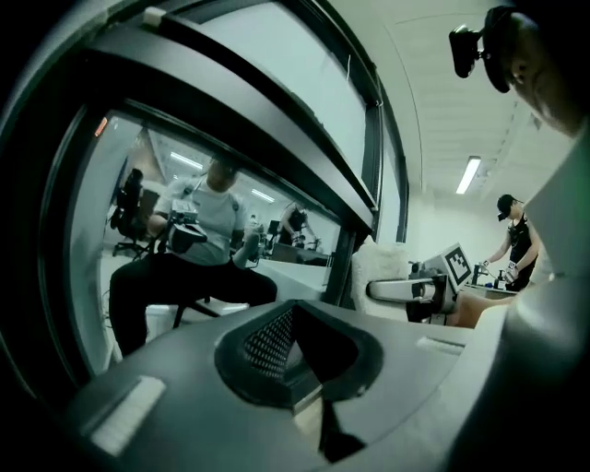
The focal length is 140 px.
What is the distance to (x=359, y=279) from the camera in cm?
20.0

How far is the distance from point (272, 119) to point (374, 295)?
31.9 centimetres

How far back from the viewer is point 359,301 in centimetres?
18.8

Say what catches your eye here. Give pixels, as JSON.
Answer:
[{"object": "seated person", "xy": [206, 217]}]

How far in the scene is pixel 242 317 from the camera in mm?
78

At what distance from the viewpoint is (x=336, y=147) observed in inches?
11.73

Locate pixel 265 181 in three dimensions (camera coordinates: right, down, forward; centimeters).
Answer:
(-7.7, -13.3, 32.7)

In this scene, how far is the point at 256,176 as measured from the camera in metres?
0.310

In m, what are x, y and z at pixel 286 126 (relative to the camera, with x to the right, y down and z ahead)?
(-0.020, -0.193, 0.213)

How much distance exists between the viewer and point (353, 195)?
417 millimetres

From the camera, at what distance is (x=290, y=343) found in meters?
0.095

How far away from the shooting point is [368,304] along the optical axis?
0.594 feet
